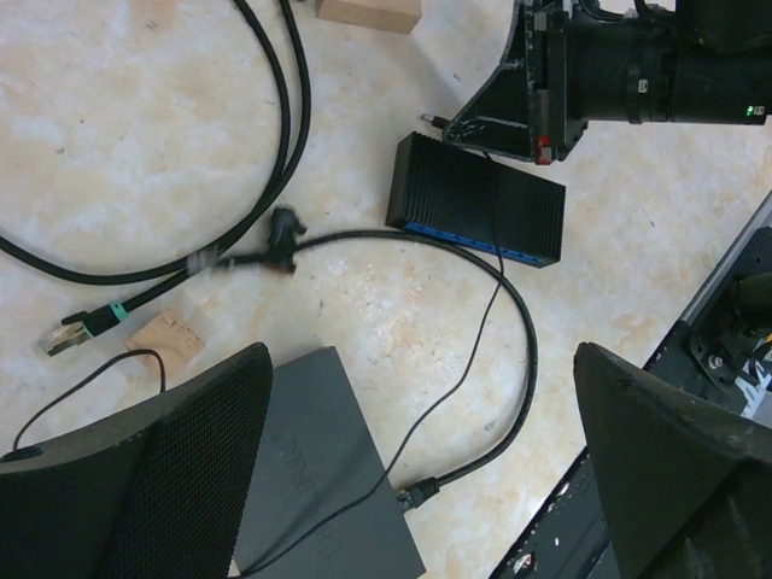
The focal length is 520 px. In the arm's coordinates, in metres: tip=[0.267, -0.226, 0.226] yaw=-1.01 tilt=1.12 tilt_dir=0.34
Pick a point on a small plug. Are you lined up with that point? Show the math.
Small plug: pixel (413, 497)
Going straight down, the gripper lands at: (298, 378)
Offset right in the picture ≈ 0.082 m
Offset up in the picture ≈ -0.076 m
Picture right, in the arm's axes = (cos(yaw), sin(yaw)) = (cos(-1.01), sin(-1.01)) = (0.532, -0.847)
Picture up, in the arm's axes = (-sin(yaw), cos(yaw)) = (0.847, 0.532)
Move = offset right × picture right + offset up × picture up = 0.082 × (0.532, -0.847) + (-0.076) × (0.847, 0.532) = (-0.021, -0.110) m
Target = tip + move = (0.267, -0.226) + (-0.021, -0.110) = (0.246, -0.336) m
Length of the move = √((-0.021)² + (-0.110)²) = 0.112 m
Lined up (within 0.02 m)? 0.112 ≥ 0.02, so no
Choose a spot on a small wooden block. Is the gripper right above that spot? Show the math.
Small wooden block: pixel (164, 337)
Going straight down, the gripper lands at: (298, 378)
Offset right in the picture ≈ -0.076 m
Offset up in the picture ≈ 0.023 m
Picture right, in the arm's axes = (cos(yaw), sin(yaw)) = (cos(-1.01), sin(-1.01)) = (0.532, -0.847)
Picture up, in the arm's axes = (-sin(yaw), cos(yaw)) = (0.847, 0.532)
Move = offset right × picture right + offset up × picture up = -0.076 × (0.532, -0.847) + 0.023 × (0.847, 0.532) = (-0.021, 0.077) m
Target = tip + move = (0.267, -0.226) + (-0.021, 0.077) = (0.246, -0.149) m
Length of the move = √((-0.021)² + 0.077²) = 0.080 m
Lined up (within 0.02 m)? 0.080 ≥ 0.02, so no
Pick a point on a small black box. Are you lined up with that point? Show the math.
Small black box: pixel (448, 181)
Going straight down, the gripper lands at: (298, 378)
Offset right in the picture ≈ 0.099 m
Offset up in the picture ≈ 0.142 m
Picture right, in the arm's axes = (cos(yaw), sin(yaw)) = (cos(-1.01), sin(-1.01)) = (0.532, -0.847)
Picture up, in the arm's axes = (-sin(yaw), cos(yaw)) = (0.847, 0.532)
Move = offset right × picture right + offset up × picture up = 0.099 × (0.532, -0.847) + 0.142 × (0.847, 0.532) = (0.173, -0.008) m
Target = tip + move = (0.267, -0.226) + (0.173, -0.008) = (0.440, -0.234) m
Length of the move = √(0.173² + (-0.008)²) = 0.173 m
Lined up (within 0.02 m)? 0.173 ≥ 0.02, so no
